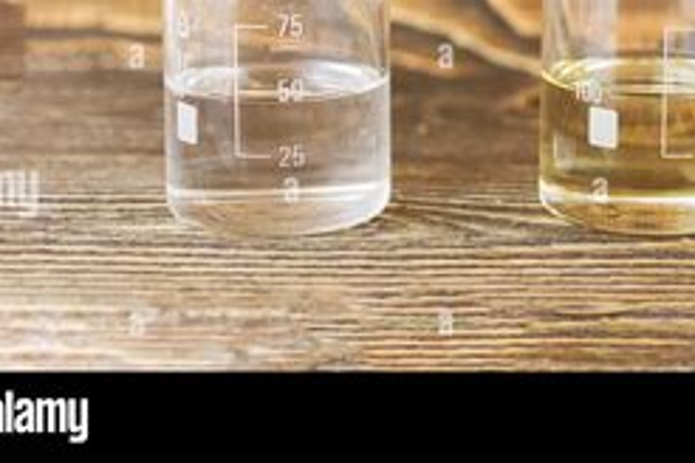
Question: how far away is the yellow oil in beaker at (651,142) from the clear glass beaker at (275,55)
Use m. Leave out the unit.
Answer: 0.085

Question: How wide is the transparent liquid at (278,148), so I know how far to open the claw, in m? Leave out the unit.
Answer: 0.048

Question: How long is the beaker base at (278,210), measured along its longest visible side, in m? Leave out the unit.
Answer: 0.047

Question: How far from the camera would you say the beaker with yellow liquid at (651,57) is, in m? Leave out the unit.
Answer: 0.585

